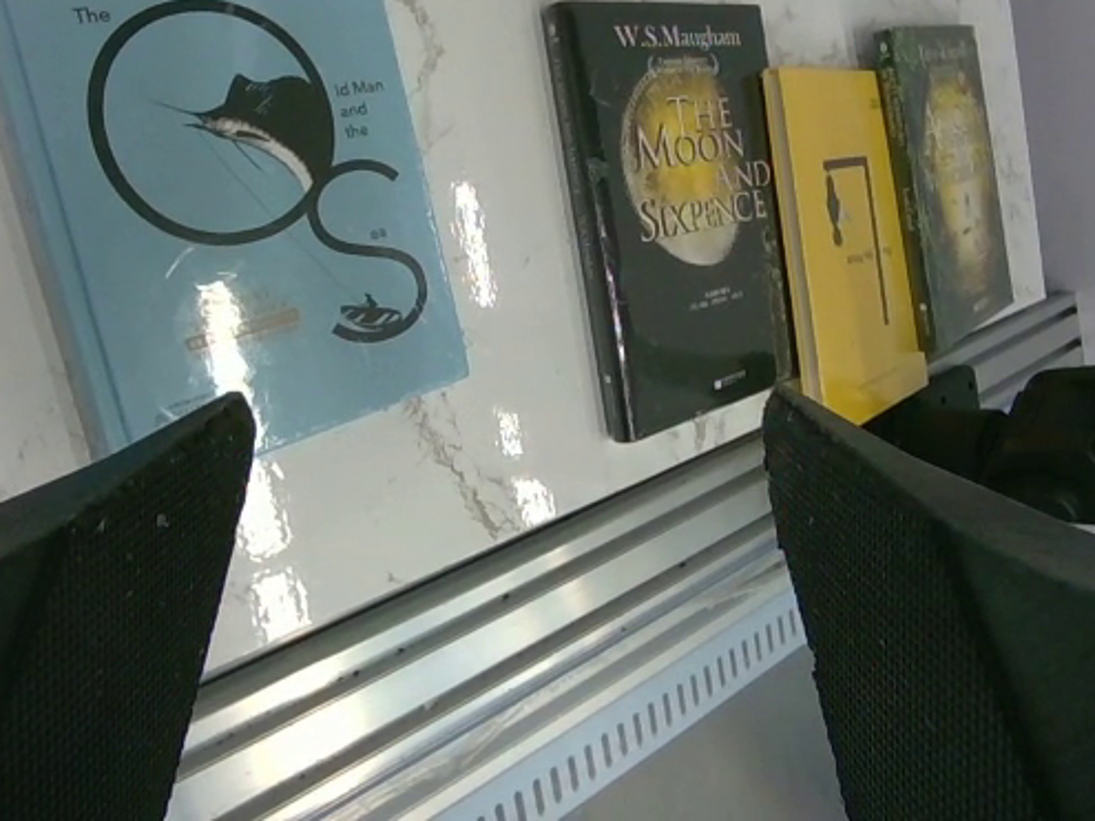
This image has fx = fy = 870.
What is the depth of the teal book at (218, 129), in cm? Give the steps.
Physical span ≈ 14.9 cm
Edge pixels: (18, 182), (401, 82)
Span in pixels = sqrt((401 - 18)^2 + (182 - 82)^2) = 396 px
Depth = focal length * physical span / span in pixels = 870 * 14.9 / 396 = 32.7 cm
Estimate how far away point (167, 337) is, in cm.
30.6
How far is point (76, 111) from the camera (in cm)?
29.1
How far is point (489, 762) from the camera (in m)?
0.39
